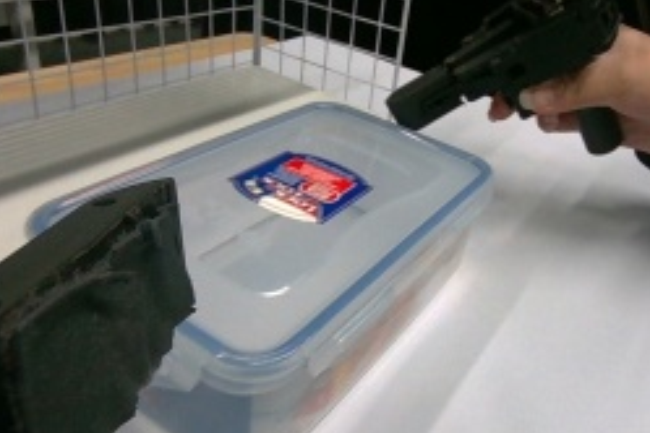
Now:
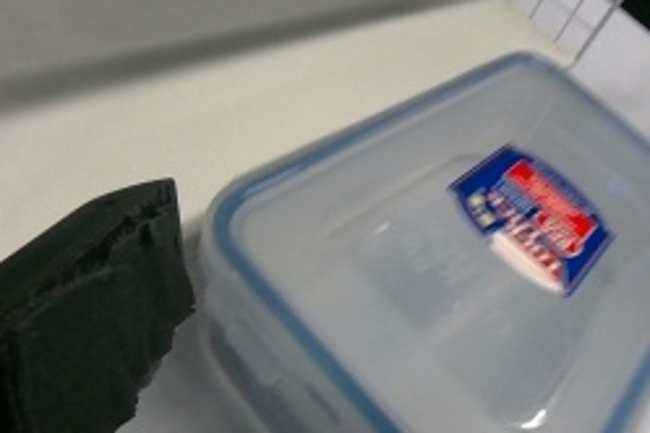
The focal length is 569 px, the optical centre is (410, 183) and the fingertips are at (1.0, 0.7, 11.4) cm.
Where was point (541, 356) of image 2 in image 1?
[293, 257]
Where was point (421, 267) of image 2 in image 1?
[197, 222]
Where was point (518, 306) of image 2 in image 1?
[277, 233]
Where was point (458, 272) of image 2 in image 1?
[227, 221]
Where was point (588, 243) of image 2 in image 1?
[346, 194]
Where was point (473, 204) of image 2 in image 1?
[248, 185]
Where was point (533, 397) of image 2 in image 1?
[282, 278]
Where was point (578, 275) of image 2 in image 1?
[333, 211]
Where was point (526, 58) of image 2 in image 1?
[316, 105]
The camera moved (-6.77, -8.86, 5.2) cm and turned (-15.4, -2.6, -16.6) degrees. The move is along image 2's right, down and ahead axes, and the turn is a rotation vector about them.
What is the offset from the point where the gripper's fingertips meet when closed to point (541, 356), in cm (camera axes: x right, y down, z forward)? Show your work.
Same point in image 1: (293, 257)
Lens distortion: small
Corrected for the turn = (293, 257) rotated by (15.4, 2.6, 16.6) degrees = (324, 72)
Parallax in y = 72 − 356 = -284 px
Pixels from centre = 72 − 183 = -111 px
Depth = (focal length × move down − pixels from centre × move ahead) / parallax = (569 × (-8.86) − (-111) × 5.2) / (-284) = (-5041.34 − (-577.2)) / (-284) = -4464.14 / (-284) = 15.7 cm
Right of the camera = (x − centre x) × depth / focal length = (541 − 410) × 15.7 / 569 = 3.6 cm
Down from the camera = (y − centre y) × depth / focal length = (356 − 183) × 15.7 / 569 = 4.8 cm
Offset = (right, down, depth) − fingertips = (3.6, 4.8, 15.7) − (1.0, 0.7, 11.4) = (2.6, 4.1, 4.3) cm
Between the fingers? no
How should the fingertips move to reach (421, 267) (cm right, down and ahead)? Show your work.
Same point in image 1: (197, 222)
Lens distortion: small
Corrected for the turn = (197, 222) rotated by (15.4, 2.6, 16.6) degrees = (240, 10)
Parallax in y = 10 − 267 = -257 px
Pixels from centre = 10 − 183 = -173 px
Depth = (focal length × move down − pixels from centre × move ahead) / parallax = (569 × (-8.86) − (-173) × 5.2) / (-257) = (-5041.34 − (-899.6)) / (-257) = -4141.74 / (-257) = 16.1 cm
Right of the camera = (x − centre x) × depth / focal length = (421 − 410) × 16.1 / 569 = 0.3 cm
Down from the camera = (y − centre y) × depth / focal length = (267 − 183) × 16.1 / 569 = 2.4 cm
Offset = (right, down, depth) − fingertips = (0.3, 2.4, 16.1) − (1.0, 0.7, 11.4) = (-0.7, 1.7, 4.7) cm
Between the fingers? no
